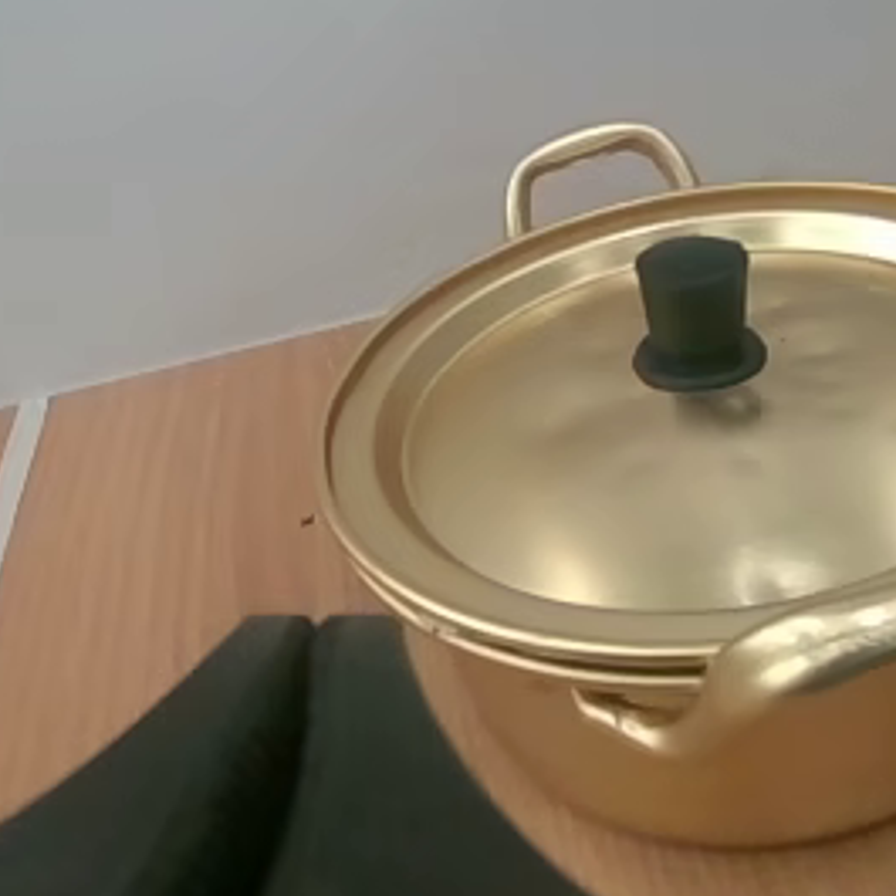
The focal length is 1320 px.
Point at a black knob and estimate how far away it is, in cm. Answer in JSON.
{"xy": [698, 312], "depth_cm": 26.2}
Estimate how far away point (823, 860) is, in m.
0.26
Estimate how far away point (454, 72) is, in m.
0.45
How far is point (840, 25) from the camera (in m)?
0.46
